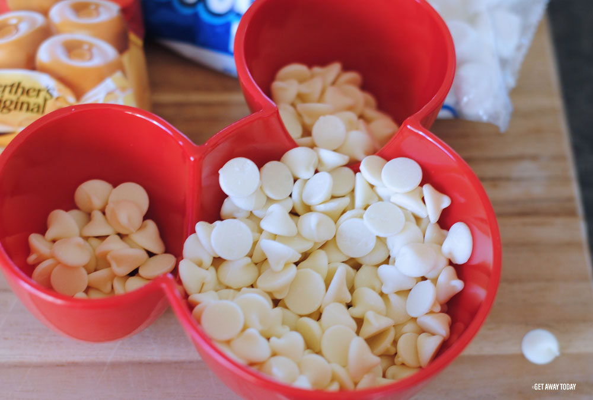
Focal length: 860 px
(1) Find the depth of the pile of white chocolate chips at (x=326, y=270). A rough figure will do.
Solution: 24 centimeters
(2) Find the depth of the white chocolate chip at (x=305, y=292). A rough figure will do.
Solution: 24 centimeters
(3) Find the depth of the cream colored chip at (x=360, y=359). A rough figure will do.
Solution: 22 centimeters
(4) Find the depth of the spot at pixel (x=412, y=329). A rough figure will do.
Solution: 24 centimeters
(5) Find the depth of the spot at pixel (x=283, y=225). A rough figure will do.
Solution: 24 centimeters
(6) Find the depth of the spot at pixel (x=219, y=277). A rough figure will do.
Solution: 24 centimeters
